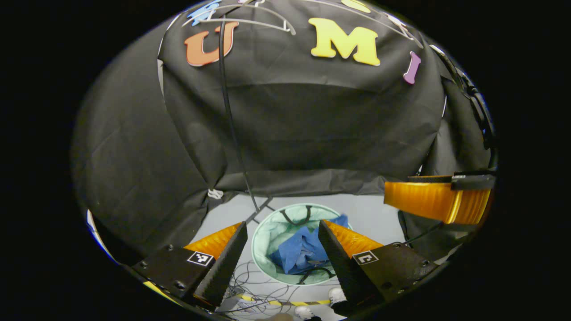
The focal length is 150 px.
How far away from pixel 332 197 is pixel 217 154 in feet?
2.77

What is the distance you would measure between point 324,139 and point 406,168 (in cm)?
67.5

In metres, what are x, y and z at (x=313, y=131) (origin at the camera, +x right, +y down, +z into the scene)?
(0.140, -0.171, 0.649)

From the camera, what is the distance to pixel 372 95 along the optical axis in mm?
477

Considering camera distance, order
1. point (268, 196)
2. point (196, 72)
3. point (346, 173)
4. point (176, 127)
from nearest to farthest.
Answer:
1. point (196, 72)
2. point (176, 127)
3. point (346, 173)
4. point (268, 196)

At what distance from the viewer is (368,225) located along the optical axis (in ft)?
2.35

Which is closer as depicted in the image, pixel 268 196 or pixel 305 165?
pixel 305 165

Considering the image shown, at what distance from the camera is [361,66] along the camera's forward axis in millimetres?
386

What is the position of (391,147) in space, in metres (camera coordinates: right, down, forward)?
(0.637, -0.109, 0.666)

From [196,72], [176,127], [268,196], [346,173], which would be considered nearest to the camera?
[196,72]

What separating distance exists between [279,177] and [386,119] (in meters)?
0.76

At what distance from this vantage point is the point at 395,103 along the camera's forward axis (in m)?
0.48

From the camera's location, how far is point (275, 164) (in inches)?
33.09

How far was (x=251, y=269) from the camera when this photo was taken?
608 millimetres

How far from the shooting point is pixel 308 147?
0.72 m

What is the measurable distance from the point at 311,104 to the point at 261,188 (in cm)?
73.1

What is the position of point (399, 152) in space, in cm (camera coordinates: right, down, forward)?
(71.2, -7.7, 67.4)

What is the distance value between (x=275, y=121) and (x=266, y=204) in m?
0.68

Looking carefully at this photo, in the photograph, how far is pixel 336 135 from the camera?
652mm

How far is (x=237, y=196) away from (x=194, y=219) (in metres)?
0.43

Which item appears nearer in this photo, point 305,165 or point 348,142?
point 348,142

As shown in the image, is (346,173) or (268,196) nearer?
(346,173)

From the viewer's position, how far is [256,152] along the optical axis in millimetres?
782
